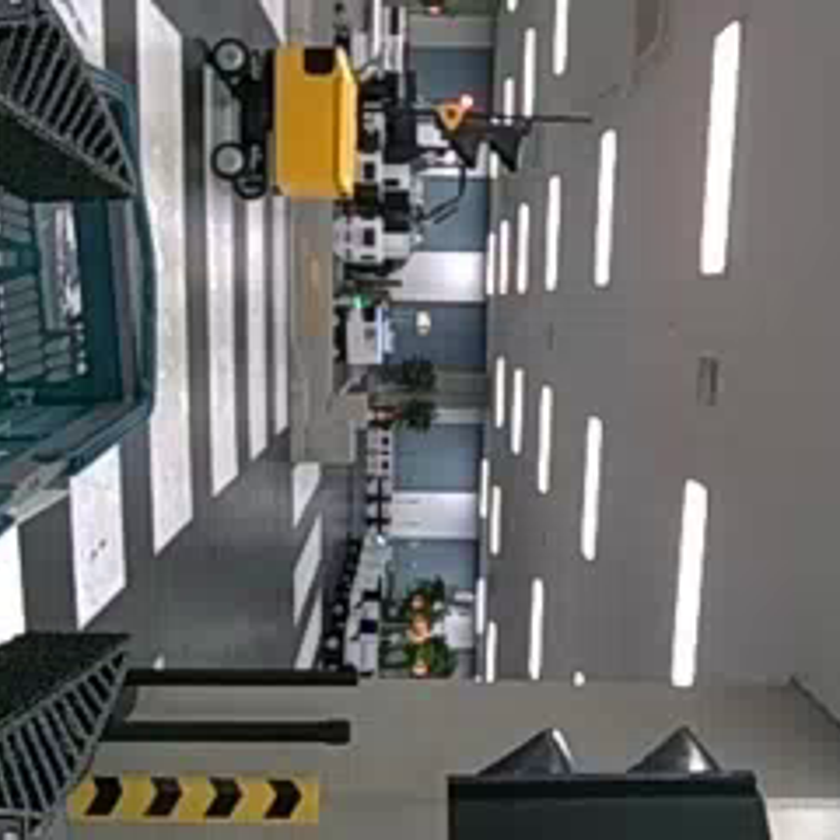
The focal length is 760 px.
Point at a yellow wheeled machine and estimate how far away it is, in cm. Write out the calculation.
Pixel: (295, 89)
Opposite edges: (280, 195), (286, 48)
Apparent span = √((286 - 280)² + (195 - 48)²) = 147 px
Real span ≈ 73.1 cm
Depth = focal length · real span / apparent span = 760 · 73.1 / 147 = 377.9 cm
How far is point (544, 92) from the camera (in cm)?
914.4
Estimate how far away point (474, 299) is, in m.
12.909
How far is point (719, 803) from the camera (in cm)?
168.7
